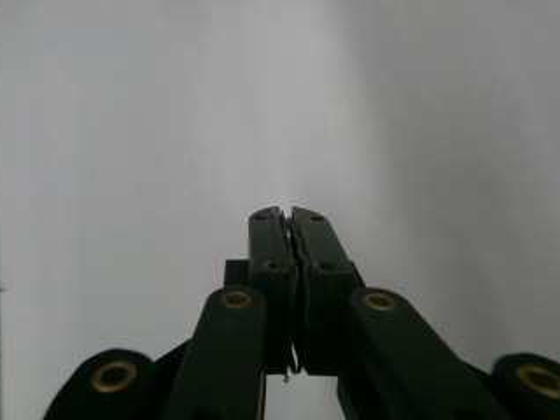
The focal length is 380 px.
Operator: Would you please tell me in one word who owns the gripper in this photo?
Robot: Unknown
Operator: Compare the depth of the spot at pixel (226,105) and point (532,317). Which is farther? Answer in JSON.
Robot: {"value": "spot at pixel (226,105)"}
Operator: Between point (359,284) and the spot at pixel (226,105), what's the distance, in centimeters? Answer in JSON.
Robot: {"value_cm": 10.5}
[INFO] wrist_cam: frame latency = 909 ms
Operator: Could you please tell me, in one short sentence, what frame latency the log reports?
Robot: The log reports a frame latency of 909 ms.
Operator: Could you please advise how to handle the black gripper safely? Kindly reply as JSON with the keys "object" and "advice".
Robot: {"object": "black gripper", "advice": "Keep fingers clear of the jaws and joints while it is powered, and avoid forcing the jaws apart by hand."}
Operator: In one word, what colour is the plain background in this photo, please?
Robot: Grey
